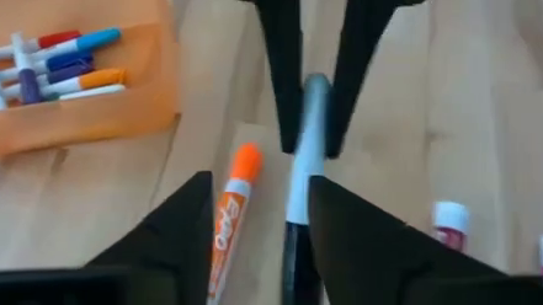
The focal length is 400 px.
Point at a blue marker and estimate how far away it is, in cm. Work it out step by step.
Location: (97, 38)
Edge pixels: (32, 58), (119, 34)
Span in the image = √((119 − 32)² + (58 − 34)²) = 90 px
Actual span ≈ 7.5 cm
Depth = focal length × actual span ÷ span in the image = 400 × 7.5 ÷ 90 = 33.3 cm
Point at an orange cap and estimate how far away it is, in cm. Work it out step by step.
Location: (248, 160)
Edge pixels: (243, 179), (252, 143)
Span in the image = √((252 − 243)² + (179 − 143)²) = 37 px
Actual span ≈ 2.7 cm
Depth = focal length × actual span ÷ span in the image = 400 × 2.7 ÷ 37 = 29.2 cm
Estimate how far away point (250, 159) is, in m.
0.276
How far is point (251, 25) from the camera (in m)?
0.345
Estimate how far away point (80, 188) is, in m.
0.288
